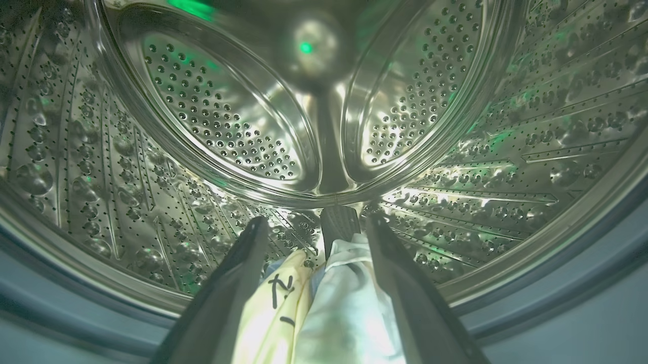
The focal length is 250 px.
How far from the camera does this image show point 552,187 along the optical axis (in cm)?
24.4

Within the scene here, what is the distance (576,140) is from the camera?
0.755ft

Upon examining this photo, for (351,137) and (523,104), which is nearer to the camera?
(523,104)

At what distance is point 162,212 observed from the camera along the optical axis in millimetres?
309

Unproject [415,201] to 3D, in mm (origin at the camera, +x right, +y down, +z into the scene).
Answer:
(145, 43, 387)

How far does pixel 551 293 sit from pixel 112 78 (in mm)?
471

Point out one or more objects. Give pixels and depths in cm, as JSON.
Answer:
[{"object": "steel drum", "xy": [222, 116], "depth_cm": 38.0}]

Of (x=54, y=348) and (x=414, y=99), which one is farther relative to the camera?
(x=414, y=99)

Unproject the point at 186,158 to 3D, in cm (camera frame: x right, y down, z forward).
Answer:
(-21.4, -2.5, 39.2)

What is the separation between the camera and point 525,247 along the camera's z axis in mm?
176

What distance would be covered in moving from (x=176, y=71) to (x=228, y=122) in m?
0.094

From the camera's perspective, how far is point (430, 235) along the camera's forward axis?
0.338 meters

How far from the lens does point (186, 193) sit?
35.5 centimetres

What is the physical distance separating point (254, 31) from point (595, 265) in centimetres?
36.1

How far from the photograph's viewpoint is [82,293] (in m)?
0.120

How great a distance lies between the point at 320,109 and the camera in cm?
35.4

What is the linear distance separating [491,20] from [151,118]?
0.484 metres

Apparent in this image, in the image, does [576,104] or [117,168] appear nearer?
[576,104]
